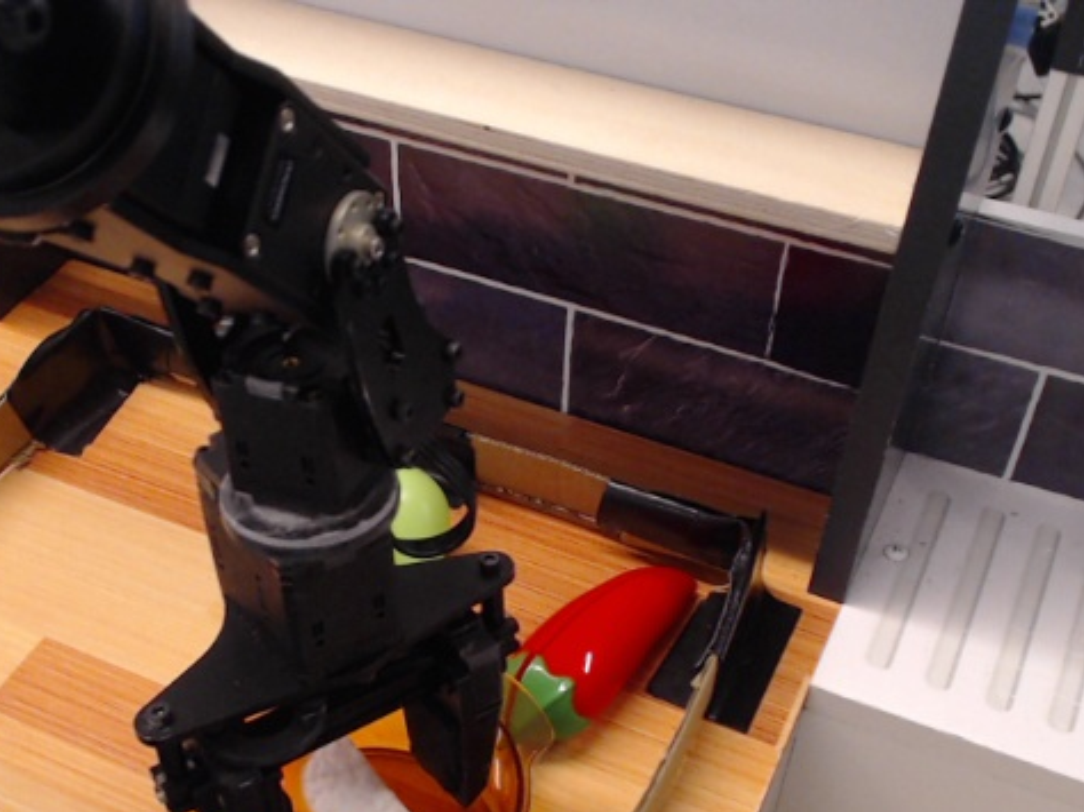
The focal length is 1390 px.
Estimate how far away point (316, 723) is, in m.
0.339
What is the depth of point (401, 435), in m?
0.290
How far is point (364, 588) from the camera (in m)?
0.316
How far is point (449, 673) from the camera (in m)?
0.350
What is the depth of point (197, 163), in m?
0.220
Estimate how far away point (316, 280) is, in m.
0.251
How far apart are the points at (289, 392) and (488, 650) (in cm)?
10.2
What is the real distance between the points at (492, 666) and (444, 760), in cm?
4.0
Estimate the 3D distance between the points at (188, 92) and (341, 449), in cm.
10.3
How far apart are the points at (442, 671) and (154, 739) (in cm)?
7.7
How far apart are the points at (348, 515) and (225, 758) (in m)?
0.072
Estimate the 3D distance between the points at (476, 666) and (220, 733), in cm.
6.6
